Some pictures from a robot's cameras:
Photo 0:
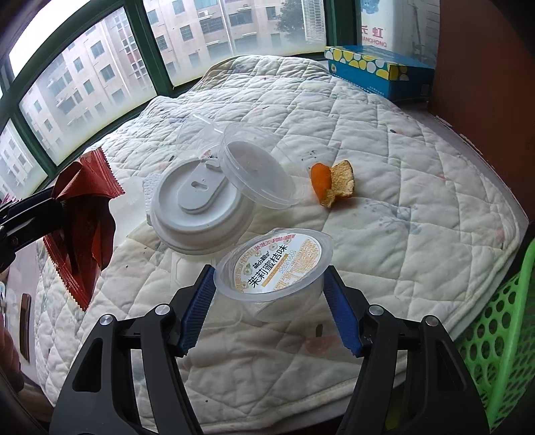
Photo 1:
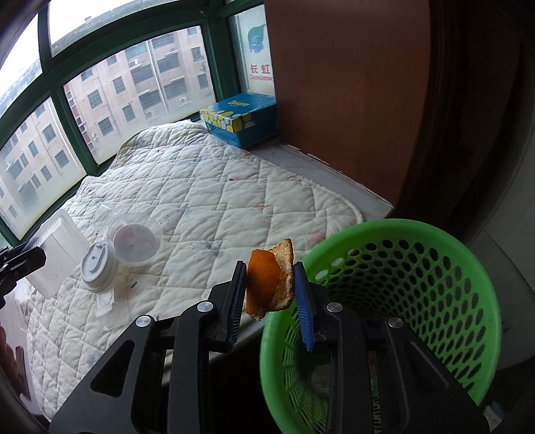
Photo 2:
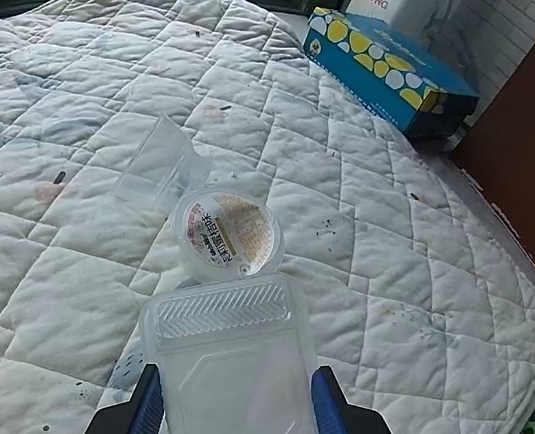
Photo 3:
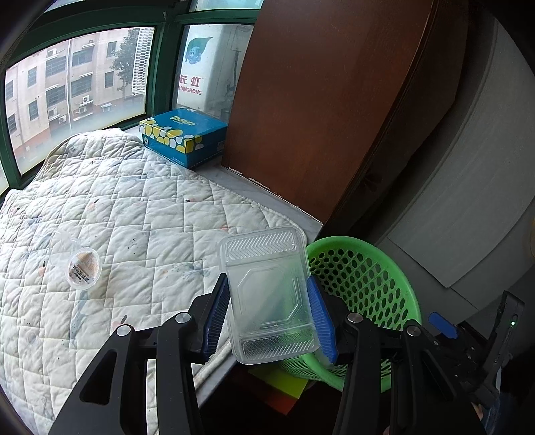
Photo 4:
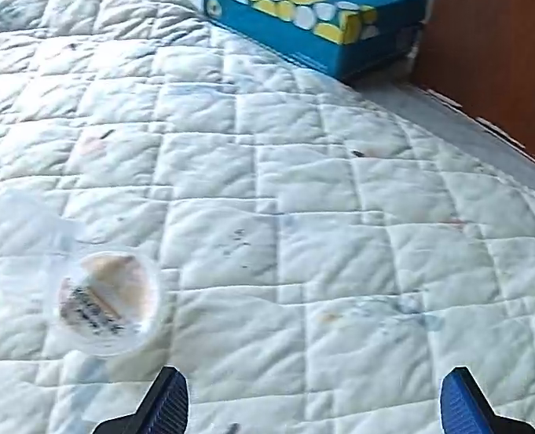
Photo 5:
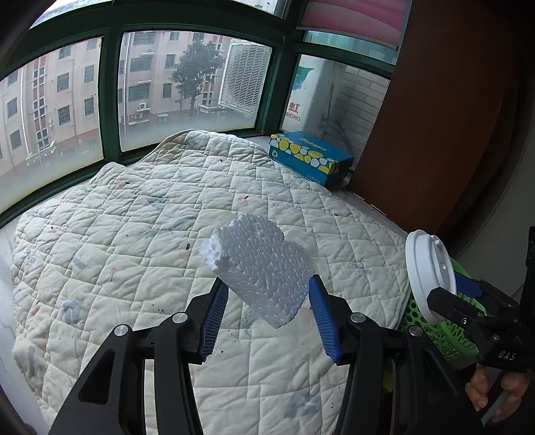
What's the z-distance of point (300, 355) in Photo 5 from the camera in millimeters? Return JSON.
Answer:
{"answer_mm": 225}
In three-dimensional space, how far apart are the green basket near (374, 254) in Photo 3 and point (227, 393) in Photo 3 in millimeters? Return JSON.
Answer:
{"answer_mm": 446}
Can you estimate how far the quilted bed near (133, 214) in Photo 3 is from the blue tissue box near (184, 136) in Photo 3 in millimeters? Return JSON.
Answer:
{"answer_mm": 202}
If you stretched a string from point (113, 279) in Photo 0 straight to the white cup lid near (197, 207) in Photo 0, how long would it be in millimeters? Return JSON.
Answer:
{"answer_mm": 150}
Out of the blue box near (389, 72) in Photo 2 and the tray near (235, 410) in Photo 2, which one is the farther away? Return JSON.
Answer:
{"answer": "blue box"}
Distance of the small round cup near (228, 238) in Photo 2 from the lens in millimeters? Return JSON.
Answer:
{"answer_mm": 238}
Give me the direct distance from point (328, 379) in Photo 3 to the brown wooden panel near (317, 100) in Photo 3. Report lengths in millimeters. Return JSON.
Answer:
{"answer_mm": 416}
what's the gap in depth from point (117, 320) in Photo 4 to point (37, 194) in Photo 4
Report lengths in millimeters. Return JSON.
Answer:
{"answer_mm": 90}
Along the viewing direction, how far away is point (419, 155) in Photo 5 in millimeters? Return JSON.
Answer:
{"answer_mm": 388}
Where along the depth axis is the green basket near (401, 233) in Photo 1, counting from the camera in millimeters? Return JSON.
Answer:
{"answer_mm": 201}
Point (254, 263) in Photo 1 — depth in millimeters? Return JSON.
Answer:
{"answer_mm": 120}
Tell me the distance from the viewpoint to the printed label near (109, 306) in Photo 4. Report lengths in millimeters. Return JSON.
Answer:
{"answer_mm": 252}
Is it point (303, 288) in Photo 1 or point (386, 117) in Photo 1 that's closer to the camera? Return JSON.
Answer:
{"answer": "point (303, 288) in Photo 1"}
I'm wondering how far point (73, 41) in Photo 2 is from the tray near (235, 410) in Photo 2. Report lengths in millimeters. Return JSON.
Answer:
{"answer_mm": 446}
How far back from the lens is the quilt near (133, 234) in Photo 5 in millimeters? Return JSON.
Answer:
{"answer_mm": 309}
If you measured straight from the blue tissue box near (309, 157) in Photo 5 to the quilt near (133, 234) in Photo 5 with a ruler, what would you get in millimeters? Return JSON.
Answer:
{"answer_mm": 460}
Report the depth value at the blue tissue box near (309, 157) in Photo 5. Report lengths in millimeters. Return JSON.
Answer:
{"answer_mm": 529}
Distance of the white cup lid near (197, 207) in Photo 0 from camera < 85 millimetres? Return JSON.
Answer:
{"answer": false}
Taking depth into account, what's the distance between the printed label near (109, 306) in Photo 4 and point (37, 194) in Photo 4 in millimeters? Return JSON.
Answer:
{"answer_mm": 142}
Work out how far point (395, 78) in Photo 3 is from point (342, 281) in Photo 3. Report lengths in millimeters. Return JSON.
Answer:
{"answer_mm": 405}
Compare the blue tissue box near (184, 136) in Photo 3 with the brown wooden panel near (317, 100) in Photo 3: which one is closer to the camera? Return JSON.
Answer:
{"answer": "brown wooden panel"}
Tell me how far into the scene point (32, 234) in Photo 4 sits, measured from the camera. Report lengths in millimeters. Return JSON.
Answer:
{"answer_mm": 315}
